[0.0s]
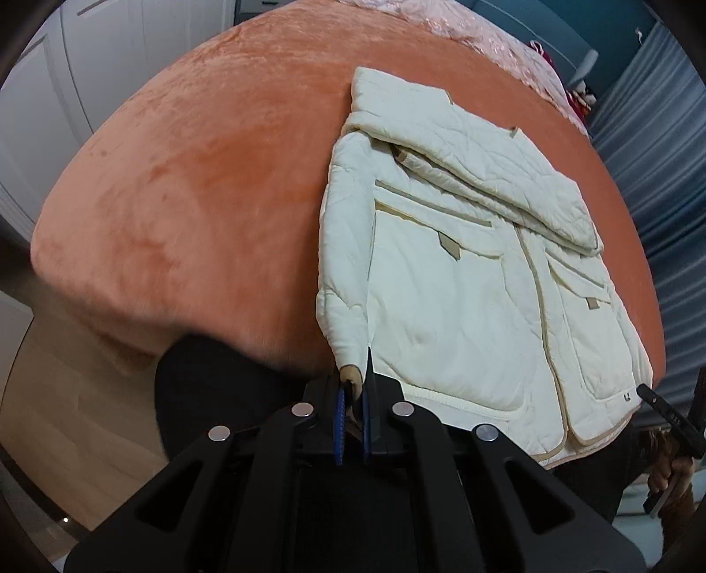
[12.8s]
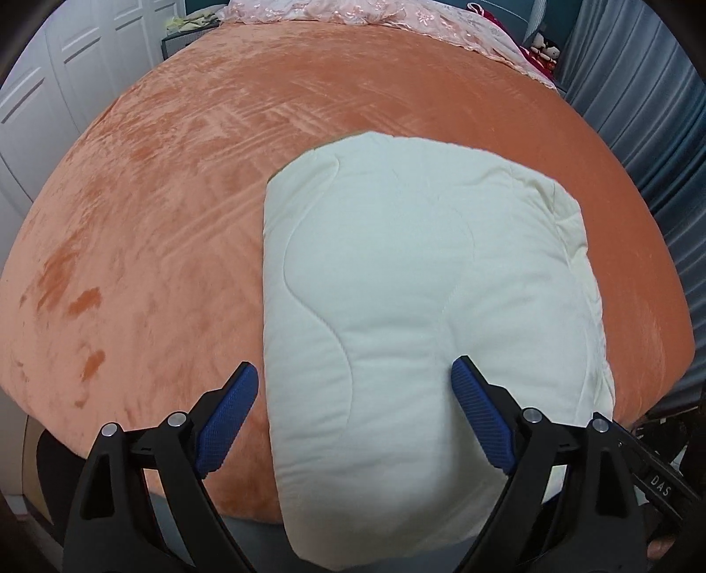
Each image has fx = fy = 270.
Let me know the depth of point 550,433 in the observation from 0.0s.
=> Approximately 18.0 cm.
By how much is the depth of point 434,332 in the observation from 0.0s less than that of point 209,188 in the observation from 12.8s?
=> 6.9 cm.
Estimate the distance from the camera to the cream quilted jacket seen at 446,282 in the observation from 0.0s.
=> Approximately 21.1 cm.
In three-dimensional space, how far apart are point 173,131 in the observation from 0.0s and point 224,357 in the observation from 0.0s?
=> Approximately 27.0 cm.
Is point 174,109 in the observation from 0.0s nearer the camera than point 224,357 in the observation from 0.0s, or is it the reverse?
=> Point 224,357 in the observation from 0.0s.
